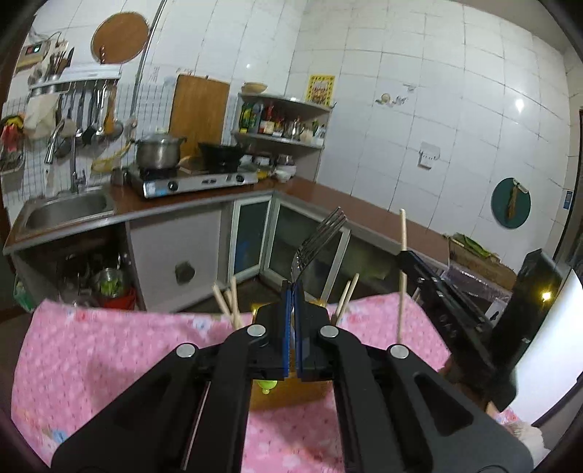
Q1. The point at x=195, y=242 is how far from the camera?
(A) 116.0cm (B) 190.8cm
A1. A

Q2. What's the difference between how far the point at x=381, y=193 is and how far the point at x=454, y=314 is from the camera?
(A) 89.0cm (B) 143.9cm
A2. B

Q3. The point at x=373, y=163 — depth?
(A) 101.3cm (B) 153.7cm (C) 44.0cm (D) 66.8cm
A3. B

Q4. Depth of the point at x=137, y=125 from the viewer?
(A) 410.5cm (B) 100.5cm (C) 203.1cm
A4. B

Q5. Is the point at x=196, y=335 further back in the scene than the point at x=245, y=270?
(A) No (B) Yes
A5. A

Q6. Can you estimate how far the point at x=245, y=270 is from the point at x=381, y=193?
(A) 499.8cm (B) 1049.1cm (C) 238.1cm (D) 113.4cm
A6. D

